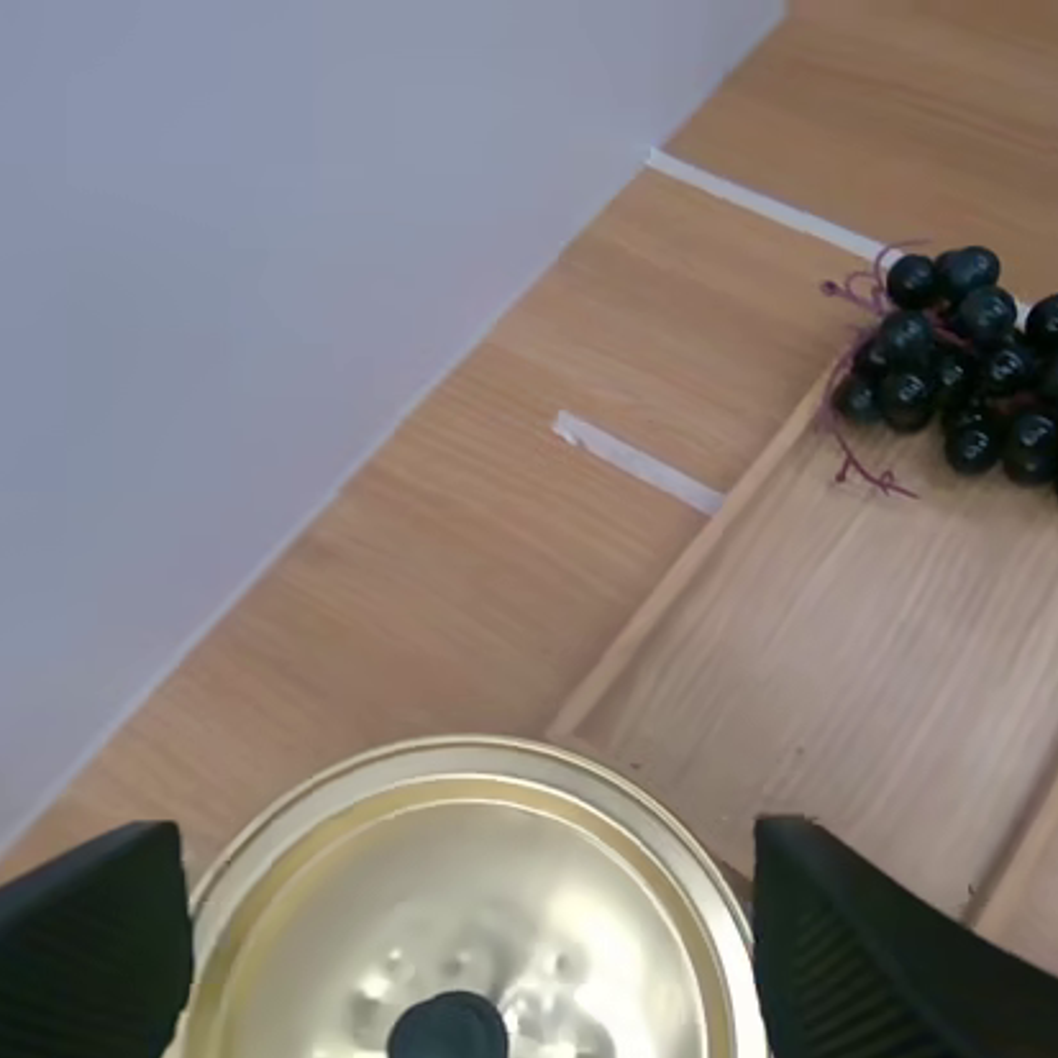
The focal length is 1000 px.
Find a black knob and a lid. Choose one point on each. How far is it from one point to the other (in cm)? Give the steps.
Black knob: at (447, 1043), depth ≈ 21.6 cm
Lid: at (475, 1000), depth ≈ 22.2 cm
Offset across the image ≈ 0.9 cm
Depth offset = 22.2 − 21.6 = 0.6 cm
Distance = √(offset across the image² + depth offset²) = √(0.9² + 0.6²) = 1.1 cm
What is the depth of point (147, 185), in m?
0.284
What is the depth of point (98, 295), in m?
0.293
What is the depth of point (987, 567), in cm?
35.2
